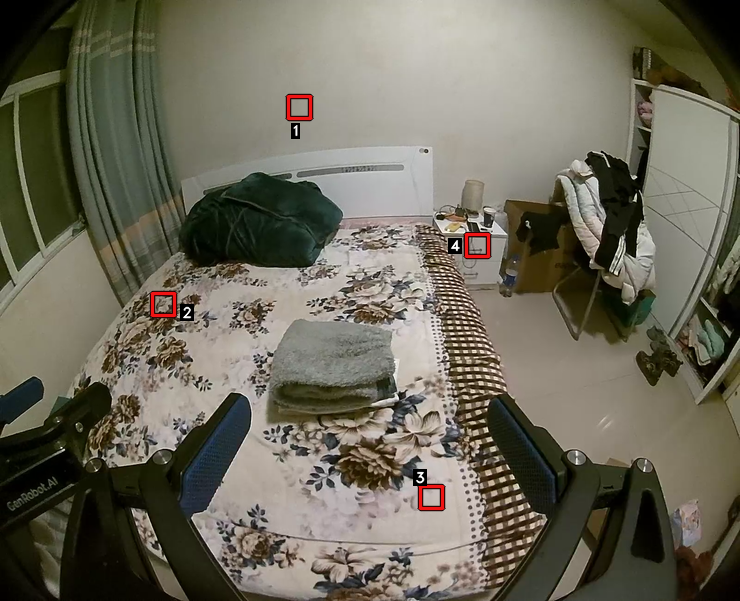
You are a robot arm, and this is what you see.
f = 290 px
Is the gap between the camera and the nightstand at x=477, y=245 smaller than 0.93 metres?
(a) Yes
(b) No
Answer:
(b)
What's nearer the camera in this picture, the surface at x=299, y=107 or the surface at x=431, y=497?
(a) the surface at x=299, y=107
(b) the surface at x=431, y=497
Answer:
(b)
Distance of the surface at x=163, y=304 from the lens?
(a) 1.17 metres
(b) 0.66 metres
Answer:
(a)
